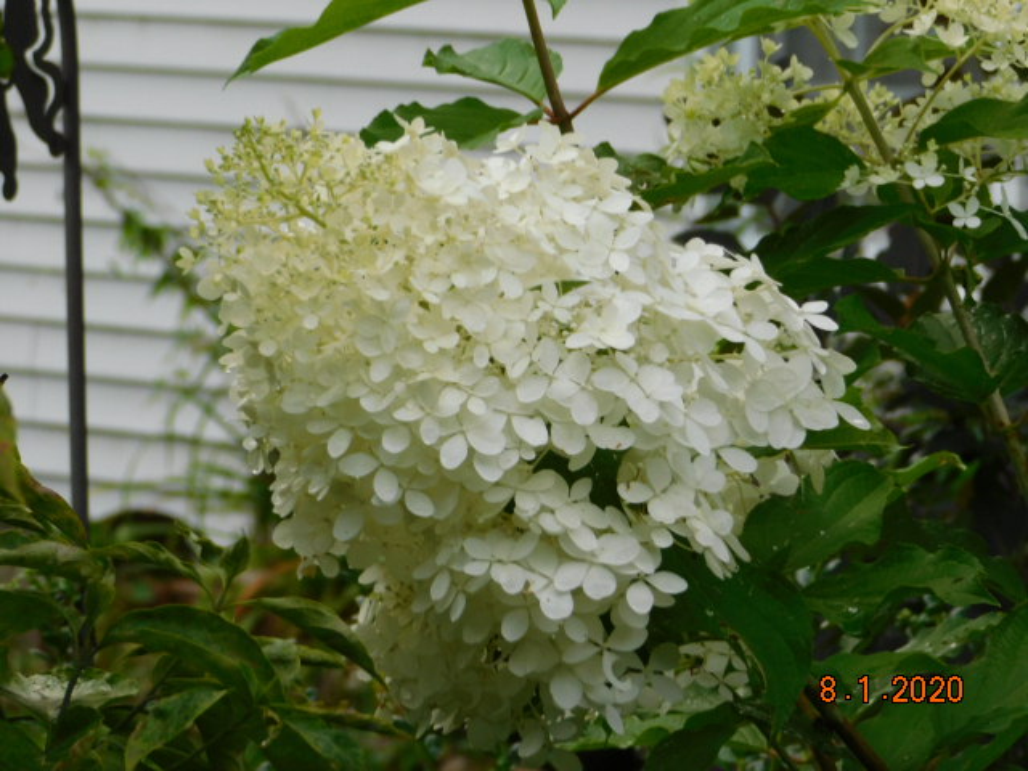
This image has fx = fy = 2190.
From the camera, how far is the green leaf near (898, 583)? Measure in centimetres. Depth: 83.9 cm.
